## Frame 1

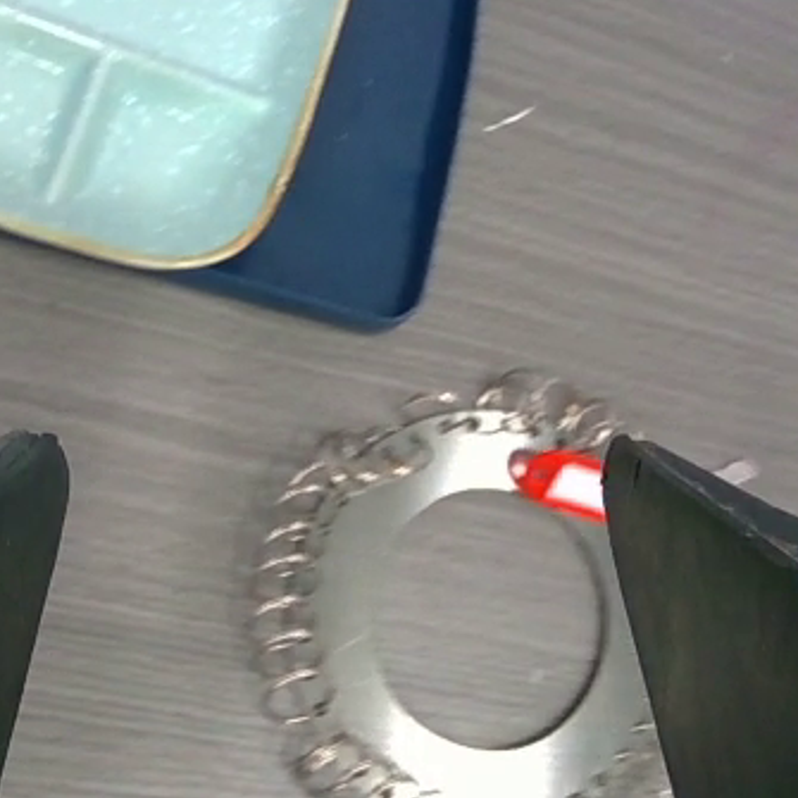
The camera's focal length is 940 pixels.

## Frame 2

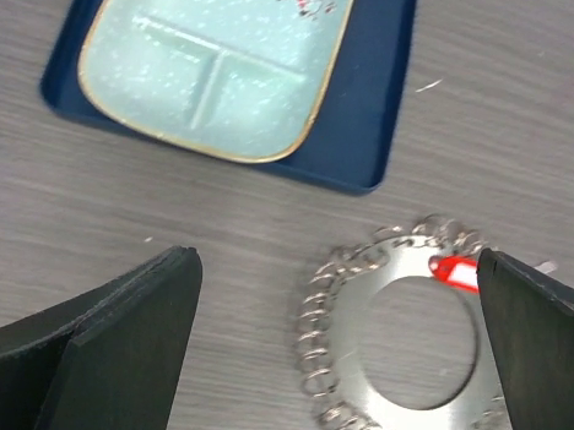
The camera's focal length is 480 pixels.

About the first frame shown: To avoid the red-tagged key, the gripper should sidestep left.
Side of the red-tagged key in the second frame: right.
